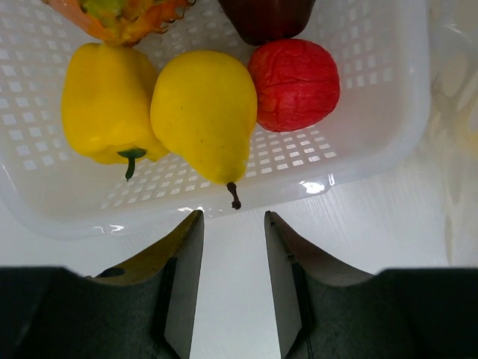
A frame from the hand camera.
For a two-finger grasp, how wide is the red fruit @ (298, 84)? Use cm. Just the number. 5.8
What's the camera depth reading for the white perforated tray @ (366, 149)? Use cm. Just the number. 17.3
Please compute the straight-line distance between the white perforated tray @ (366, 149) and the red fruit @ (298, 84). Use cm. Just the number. 6.0
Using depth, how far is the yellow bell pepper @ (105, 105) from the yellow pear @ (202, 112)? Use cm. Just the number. 7.0
